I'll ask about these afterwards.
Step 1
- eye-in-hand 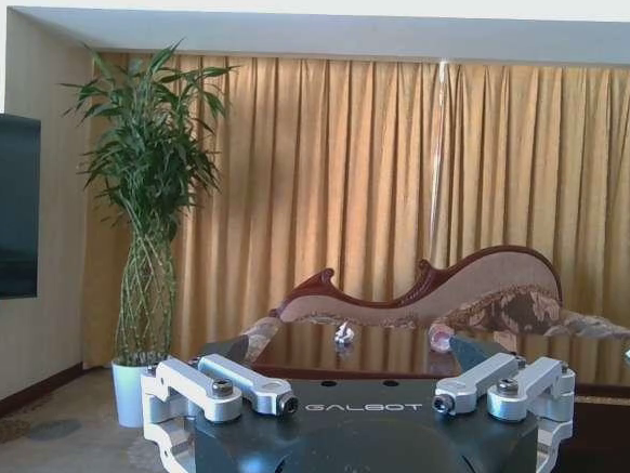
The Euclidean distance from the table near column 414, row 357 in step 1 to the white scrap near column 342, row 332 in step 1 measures 0.2 m.
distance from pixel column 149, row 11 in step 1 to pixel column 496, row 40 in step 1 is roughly 2.0 m
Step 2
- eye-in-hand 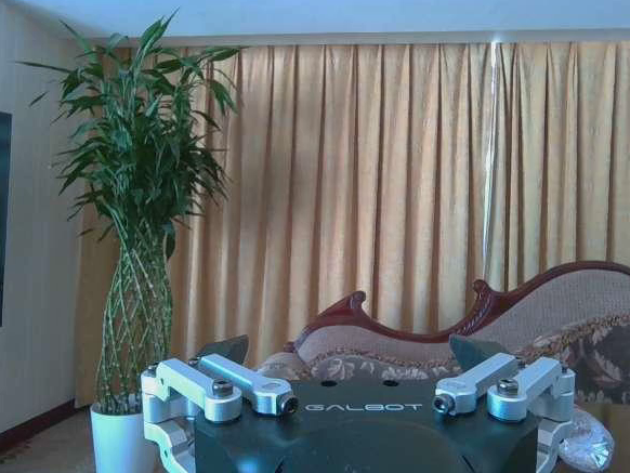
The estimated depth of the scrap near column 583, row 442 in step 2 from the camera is 0.5 m.
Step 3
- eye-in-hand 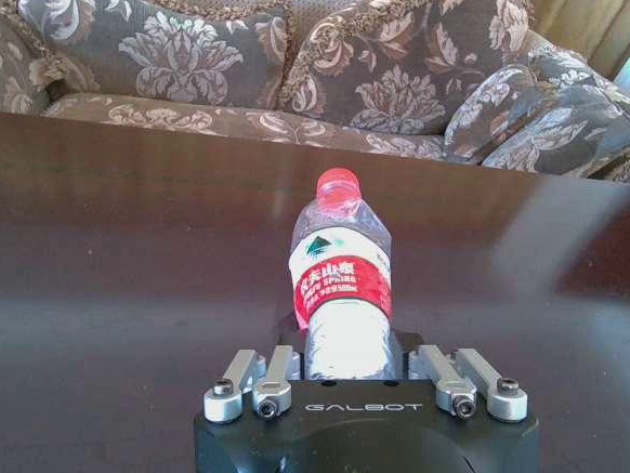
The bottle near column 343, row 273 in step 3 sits 0.2 m from the camera.
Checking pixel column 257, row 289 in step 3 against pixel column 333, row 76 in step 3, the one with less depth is pixel column 257, row 289 in step 3.
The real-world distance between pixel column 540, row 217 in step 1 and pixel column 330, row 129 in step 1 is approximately 1.6 m.
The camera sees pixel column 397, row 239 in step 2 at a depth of 2.5 m.
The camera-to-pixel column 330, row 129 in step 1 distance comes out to 3.1 m.
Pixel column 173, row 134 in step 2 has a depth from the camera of 2.0 m.
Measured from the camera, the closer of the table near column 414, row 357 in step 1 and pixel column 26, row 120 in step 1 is the table near column 414, row 357 in step 1.
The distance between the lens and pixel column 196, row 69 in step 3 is 1.2 m.
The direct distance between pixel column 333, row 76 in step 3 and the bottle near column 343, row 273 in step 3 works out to 1.2 m.
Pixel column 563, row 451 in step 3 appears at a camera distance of 0.2 m.
